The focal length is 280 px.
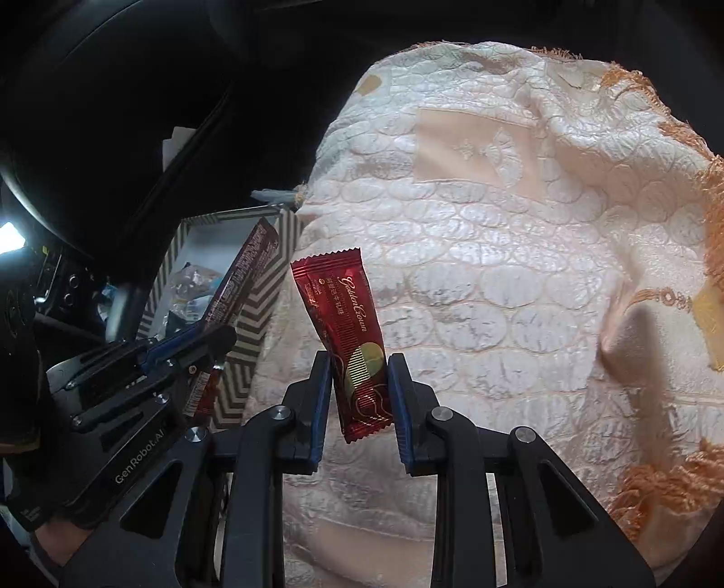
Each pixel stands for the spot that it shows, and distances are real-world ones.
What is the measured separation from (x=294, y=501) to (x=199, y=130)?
1.773ft

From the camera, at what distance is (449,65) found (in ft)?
0.963

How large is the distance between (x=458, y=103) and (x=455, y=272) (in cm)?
22.0

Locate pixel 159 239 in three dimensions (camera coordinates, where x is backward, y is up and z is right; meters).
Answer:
(-0.370, 0.092, -0.329)

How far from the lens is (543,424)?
11.6 centimetres

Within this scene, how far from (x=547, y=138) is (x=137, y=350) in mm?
399

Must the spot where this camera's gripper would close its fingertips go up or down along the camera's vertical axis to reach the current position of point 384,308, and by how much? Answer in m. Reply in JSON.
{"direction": "up", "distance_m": 0.027}

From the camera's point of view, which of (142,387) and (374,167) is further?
(374,167)

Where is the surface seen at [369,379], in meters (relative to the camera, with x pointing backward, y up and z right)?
(-0.118, -0.037, 0.005)

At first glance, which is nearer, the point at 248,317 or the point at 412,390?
the point at 412,390

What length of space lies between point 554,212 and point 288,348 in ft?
0.874

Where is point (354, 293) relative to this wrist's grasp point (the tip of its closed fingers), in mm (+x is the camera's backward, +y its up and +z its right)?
(0, 37, -3)

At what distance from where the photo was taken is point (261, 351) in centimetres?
23.2

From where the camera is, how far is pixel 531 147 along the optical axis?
0.229 meters

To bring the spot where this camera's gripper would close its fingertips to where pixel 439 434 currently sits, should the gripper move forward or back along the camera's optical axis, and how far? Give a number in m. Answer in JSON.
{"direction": "back", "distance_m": 0.058}

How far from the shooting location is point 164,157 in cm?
33.8

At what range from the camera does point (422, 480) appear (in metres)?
0.135

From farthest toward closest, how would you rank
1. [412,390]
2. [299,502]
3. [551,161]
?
[551,161] → [299,502] → [412,390]

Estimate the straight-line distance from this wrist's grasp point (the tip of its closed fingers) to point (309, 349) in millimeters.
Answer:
79

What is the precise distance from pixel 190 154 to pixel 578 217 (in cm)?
55.4

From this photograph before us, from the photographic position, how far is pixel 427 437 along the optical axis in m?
0.071

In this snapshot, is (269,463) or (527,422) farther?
(527,422)

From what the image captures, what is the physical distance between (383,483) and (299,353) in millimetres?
111

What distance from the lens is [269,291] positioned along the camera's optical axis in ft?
0.781

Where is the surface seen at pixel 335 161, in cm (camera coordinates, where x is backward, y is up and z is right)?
(-27.8, 14.5, -2.5)

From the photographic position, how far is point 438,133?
24.4 centimetres

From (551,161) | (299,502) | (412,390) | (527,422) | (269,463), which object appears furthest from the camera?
(551,161)
